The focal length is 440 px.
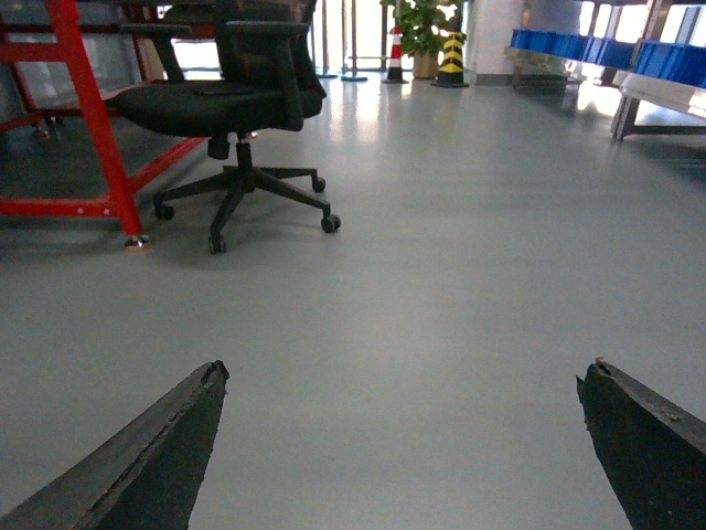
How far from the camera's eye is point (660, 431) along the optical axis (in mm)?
75

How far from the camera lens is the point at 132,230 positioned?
136.0 centimetres

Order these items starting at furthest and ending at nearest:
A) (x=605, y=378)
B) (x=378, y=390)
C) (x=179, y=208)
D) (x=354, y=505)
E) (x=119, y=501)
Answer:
(x=179, y=208) > (x=378, y=390) > (x=354, y=505) > (x=605, y=378) > (x=119, y=501)

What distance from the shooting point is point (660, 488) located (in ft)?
0.249

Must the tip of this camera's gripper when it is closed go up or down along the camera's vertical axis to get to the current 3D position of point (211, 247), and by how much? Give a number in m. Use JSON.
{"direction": "up", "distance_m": 0.103}

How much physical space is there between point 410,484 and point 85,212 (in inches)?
48.01

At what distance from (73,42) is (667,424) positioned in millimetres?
1391

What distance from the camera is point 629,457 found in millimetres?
83

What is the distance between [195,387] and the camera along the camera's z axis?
8.9cm

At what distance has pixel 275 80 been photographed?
4.835ft

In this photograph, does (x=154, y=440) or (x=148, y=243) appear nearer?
(x=154, y=440)

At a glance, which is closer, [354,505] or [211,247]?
[354,505]

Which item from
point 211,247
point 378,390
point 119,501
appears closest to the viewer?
point 119,501

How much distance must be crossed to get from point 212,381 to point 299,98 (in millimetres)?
1276

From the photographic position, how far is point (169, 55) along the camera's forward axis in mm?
1474

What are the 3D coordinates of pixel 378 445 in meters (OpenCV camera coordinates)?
(0.034, 0.298, 0.766)

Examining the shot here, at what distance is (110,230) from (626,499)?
1.693 m

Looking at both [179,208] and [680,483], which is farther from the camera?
[179,208]

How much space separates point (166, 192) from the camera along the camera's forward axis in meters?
1.526

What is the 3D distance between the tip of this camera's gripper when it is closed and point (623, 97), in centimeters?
293.7

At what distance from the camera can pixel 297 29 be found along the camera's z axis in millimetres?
1144

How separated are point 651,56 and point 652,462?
2.607 metres

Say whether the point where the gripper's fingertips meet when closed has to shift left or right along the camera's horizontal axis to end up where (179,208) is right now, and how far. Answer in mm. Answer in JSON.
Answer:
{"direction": "left", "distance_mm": 690}

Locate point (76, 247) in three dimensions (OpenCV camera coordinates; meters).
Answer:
(-0.896, -0.084, 1.392)

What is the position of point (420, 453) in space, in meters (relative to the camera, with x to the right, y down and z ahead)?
(0.105, 0.306, 0.752)

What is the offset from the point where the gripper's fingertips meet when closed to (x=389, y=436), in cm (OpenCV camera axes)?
(4.5, 26.6, 68.1)
